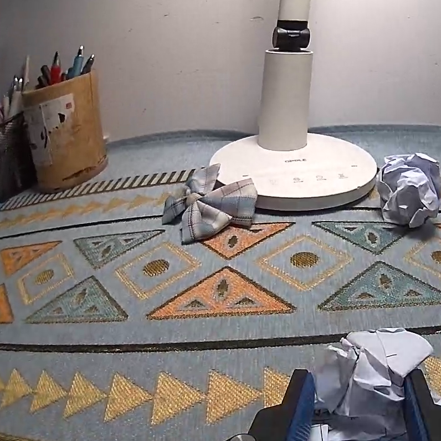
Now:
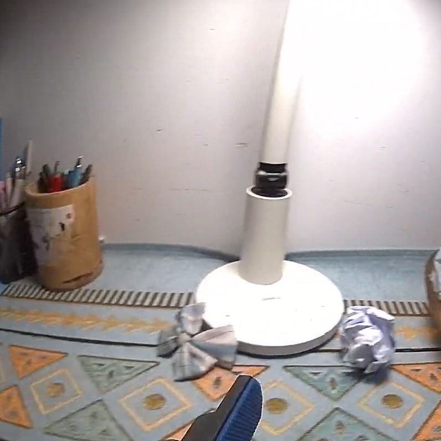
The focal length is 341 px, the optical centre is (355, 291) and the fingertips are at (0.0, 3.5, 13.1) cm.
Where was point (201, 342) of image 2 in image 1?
[214, 199]
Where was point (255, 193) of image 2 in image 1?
[274, 50]
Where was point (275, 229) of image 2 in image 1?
[297, 86]
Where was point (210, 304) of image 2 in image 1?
[224, 167]
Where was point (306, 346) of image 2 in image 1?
[337, 200]
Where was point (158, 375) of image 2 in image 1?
[162, 242]
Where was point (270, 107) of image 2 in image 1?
out of view
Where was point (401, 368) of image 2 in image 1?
out of view
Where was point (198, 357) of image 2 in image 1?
[210, 216]
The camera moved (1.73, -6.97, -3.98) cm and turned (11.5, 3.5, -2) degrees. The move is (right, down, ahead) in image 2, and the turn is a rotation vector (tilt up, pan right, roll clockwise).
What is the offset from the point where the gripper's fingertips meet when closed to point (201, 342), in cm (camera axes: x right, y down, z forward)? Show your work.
Same point in image 1: (214, 199)
Lens distortion: too large to triangulate
Estimated depth ≈ 27.0 cm
Right of the camera ≈ -13.2 cm
Down from the camera ≈ 4.4 cm
Offset = (right, down, depth) - fingertips = (-13.2, 4.4, 27.0) - (0.0, 3.5, 13.1) = (-13.2, 0.9, 13.9) cm
Between the fingers? no
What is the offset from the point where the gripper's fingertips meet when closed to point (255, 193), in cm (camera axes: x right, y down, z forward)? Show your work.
Same point in image 1: (274, 50)
Lens distortion: too large to triangulate
Estimated depth ≈ 32.5 cm
Right of the camera ≈ -10.1 cm
Down from the camera ≈ -10.0 cm
Offset = (right, down, depth) - fingertips = (-10.1, -10.0, 32.5) - (0.0, 3.5, 13.1) = (-10.1, -13.5, 19.4) cm
Between the fingers? no
